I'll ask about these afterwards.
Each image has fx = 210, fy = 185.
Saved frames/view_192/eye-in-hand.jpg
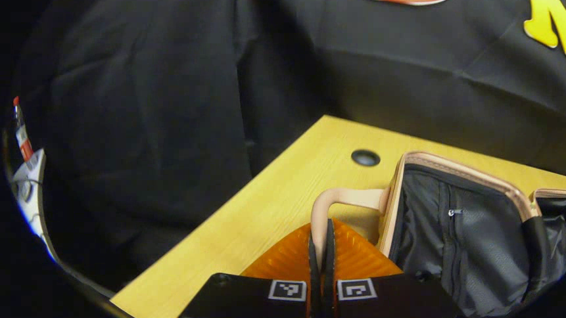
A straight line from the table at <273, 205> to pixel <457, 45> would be 43.3 centimeters long.
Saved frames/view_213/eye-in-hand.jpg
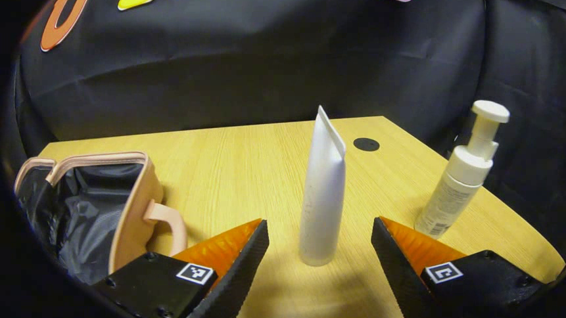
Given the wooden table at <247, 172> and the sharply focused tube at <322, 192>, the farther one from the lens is the wooden table.
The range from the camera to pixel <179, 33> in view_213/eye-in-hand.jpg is 29.9 centimeters.
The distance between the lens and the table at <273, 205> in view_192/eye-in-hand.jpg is 25.8 centimeters.
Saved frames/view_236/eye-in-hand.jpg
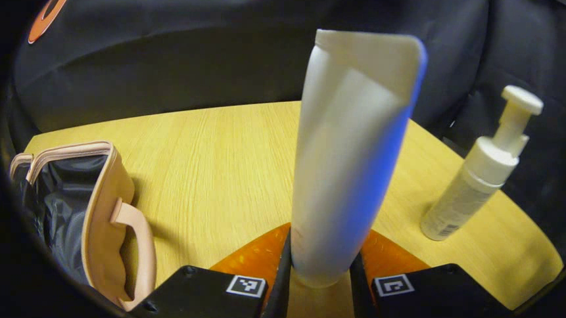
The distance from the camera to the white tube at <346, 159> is 5.8 centimeters.
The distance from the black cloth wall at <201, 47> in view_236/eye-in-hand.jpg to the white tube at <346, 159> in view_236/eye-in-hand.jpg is 35.9 centimeters.
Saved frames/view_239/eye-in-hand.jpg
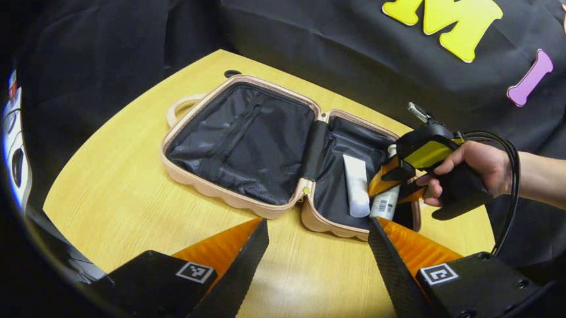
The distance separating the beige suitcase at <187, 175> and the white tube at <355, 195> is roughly 26.1 centimeters.
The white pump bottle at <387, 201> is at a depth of 29.7 centimeters.
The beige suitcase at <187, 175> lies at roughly 24.4 centimeters from the camera.
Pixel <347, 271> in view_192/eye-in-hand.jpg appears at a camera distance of 8.2 centimeters.
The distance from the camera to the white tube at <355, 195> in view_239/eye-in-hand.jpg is 33.4 centimeters.
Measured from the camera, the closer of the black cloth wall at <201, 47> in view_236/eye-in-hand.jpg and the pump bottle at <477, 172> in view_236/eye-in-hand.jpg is the pump bottle.
